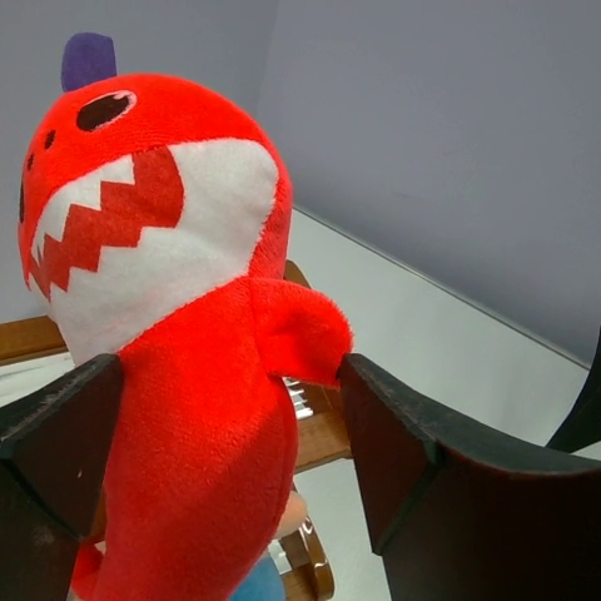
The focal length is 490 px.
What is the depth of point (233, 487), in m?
0.141
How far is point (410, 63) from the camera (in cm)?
60.2
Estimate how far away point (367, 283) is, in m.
0.692
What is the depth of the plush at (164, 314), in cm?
16.2
